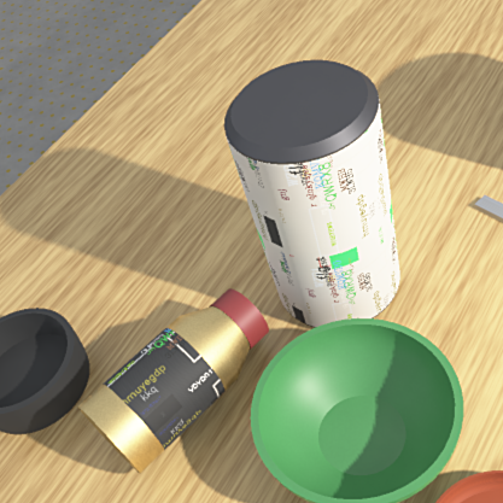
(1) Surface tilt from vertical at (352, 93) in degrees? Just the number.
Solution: 90
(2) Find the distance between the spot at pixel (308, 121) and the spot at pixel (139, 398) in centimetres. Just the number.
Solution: 14
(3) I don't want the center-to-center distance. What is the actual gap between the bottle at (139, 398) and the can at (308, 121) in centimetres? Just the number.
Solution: 2
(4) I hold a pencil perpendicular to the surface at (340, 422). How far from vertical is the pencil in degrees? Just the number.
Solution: 0
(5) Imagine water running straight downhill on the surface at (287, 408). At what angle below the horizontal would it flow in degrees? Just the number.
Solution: 46
